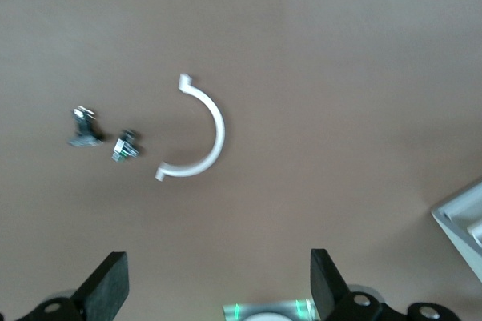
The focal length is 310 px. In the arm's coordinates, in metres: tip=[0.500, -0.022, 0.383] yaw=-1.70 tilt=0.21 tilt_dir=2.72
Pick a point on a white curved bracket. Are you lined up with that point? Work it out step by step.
White curved bracket: at (166, 169)
Where the gripper would land: (247, 111)
Gap right in the image: about -0.146 m
Gap up in the image: about -0.100 m
Image right, in the arm's axes = (cos(yaw), sin(yaw)) = (cos(-1.70), sin(-1.70)) = (-0.129, -0.992)
Image up, in the arm's axes = (-sin(yaw), cos(yaw)) = (0.992, -0.129)
Move = gap right * image right + gap up * image up = -0.146 * (-0.129, -0.992) + (-0.100) * (0.992, -0.129) = (-0.080, 0.158) m
Goal = tip + move = (0.500, -0.022) + (-0.080, 0.158) = (0.420, 0.136) m
Length of the move = sqrt((-0.080)^2 + 0.158^2) = 0.177 m
Lined up (within 0.02 m)? 0.177 >= 0.02, so no
